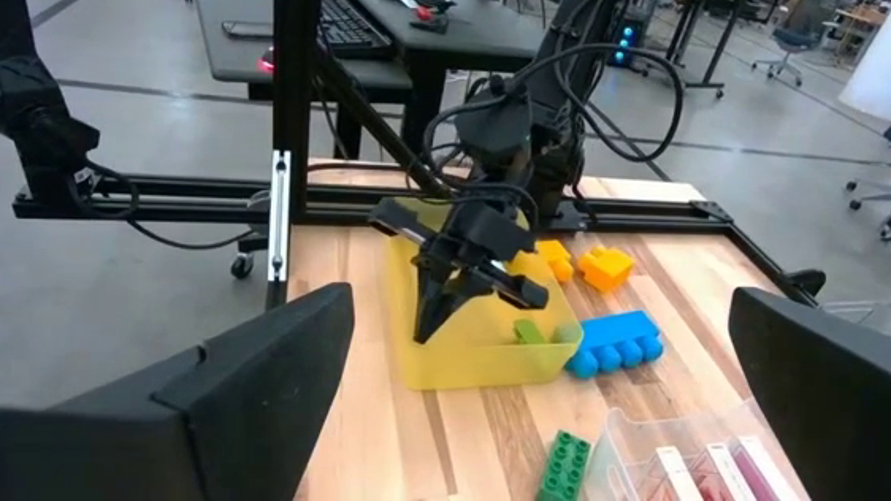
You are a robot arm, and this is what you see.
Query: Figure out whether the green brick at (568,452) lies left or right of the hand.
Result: I'd say right.
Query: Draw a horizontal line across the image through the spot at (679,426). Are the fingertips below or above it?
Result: The fingertips appear above the spot at (679,426) in the image.
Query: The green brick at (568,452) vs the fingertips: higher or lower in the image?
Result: In the image, the green brick at (568,452) appears lower than the fingertips.
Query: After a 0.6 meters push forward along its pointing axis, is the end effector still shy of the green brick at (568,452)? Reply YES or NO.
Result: NO.
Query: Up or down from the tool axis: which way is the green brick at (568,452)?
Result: You'd move down.
